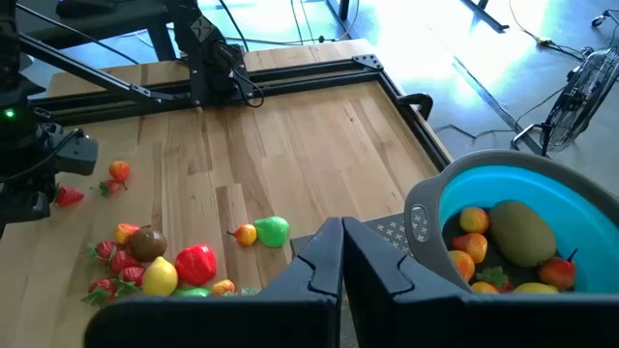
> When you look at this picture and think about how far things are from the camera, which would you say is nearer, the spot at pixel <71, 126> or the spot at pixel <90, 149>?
the spot at pixel <90, 149>
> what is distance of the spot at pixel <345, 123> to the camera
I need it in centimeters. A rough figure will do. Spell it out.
sixty-six centimetres
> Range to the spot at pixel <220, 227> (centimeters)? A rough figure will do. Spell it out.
fifty centimetres
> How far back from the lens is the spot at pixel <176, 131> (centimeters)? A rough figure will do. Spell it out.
sixty-two centimetres
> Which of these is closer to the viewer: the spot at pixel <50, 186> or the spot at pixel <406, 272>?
the spot at pixel <406, 272>
